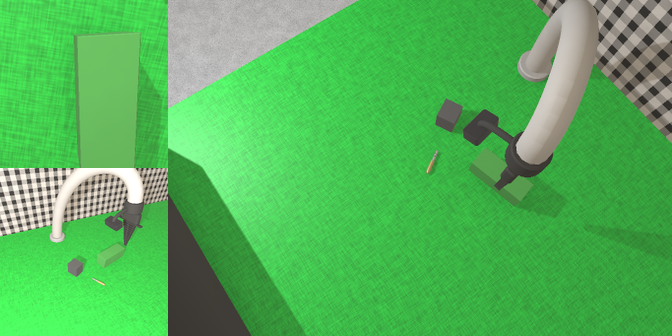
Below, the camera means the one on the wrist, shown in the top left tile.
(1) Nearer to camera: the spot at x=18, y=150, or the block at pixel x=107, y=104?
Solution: the block at pixel x=107, y=104
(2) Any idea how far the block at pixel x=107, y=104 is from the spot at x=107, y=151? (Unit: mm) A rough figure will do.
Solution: approx. 49 millimeters
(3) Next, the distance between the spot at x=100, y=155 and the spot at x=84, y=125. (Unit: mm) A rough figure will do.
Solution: approx. 36 millimeters
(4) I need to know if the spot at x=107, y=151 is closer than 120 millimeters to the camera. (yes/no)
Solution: no
